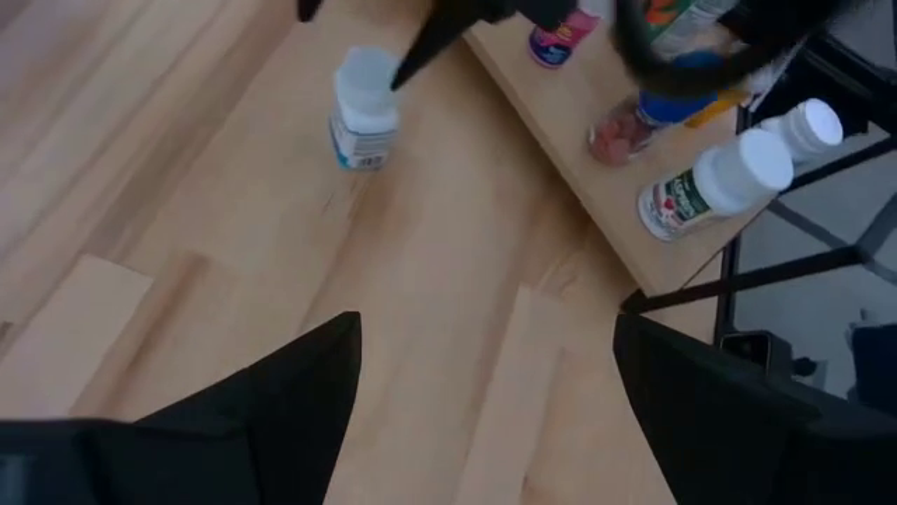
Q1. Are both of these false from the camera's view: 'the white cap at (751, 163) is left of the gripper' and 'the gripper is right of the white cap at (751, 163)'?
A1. yes

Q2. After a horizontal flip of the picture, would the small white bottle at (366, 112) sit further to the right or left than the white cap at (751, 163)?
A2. right

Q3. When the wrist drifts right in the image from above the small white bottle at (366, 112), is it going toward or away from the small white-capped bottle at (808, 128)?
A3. toward

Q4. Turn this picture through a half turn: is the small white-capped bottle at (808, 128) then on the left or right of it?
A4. left

